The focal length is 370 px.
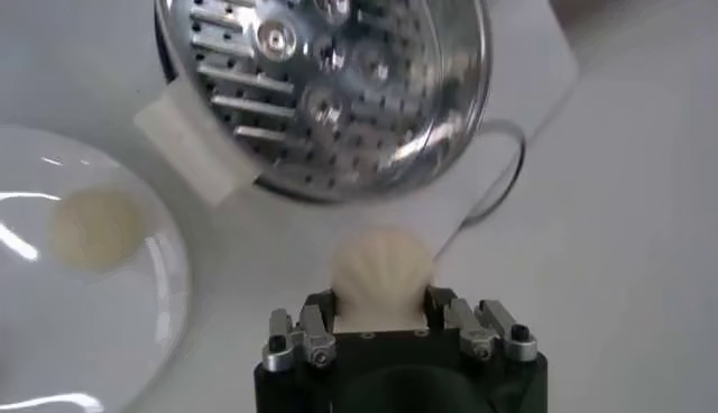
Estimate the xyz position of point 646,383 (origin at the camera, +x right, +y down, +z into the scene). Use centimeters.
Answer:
(60.8, 36.3, 78.2)

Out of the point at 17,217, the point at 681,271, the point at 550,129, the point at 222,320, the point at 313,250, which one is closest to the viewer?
the point at 17,217

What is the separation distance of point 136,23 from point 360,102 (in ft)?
0.891

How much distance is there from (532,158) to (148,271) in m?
0.607

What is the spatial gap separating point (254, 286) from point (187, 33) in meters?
0.306

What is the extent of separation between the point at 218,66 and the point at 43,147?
0.678 ft

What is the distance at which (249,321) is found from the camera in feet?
1.586

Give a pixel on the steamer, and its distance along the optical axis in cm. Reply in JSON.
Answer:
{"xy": [325, 83], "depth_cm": 36.2}

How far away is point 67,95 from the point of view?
1.252 ft

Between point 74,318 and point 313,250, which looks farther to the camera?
point 313,250

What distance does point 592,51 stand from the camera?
81.3 cm

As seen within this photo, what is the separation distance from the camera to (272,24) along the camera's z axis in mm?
333

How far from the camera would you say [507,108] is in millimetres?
672

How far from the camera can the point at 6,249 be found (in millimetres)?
360

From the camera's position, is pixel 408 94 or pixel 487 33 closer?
pixel 487 33

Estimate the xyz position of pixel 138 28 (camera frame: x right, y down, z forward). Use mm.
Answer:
(-251, -207, 410)

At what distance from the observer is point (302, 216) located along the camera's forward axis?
20.26 inches

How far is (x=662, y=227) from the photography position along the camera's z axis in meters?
0.761
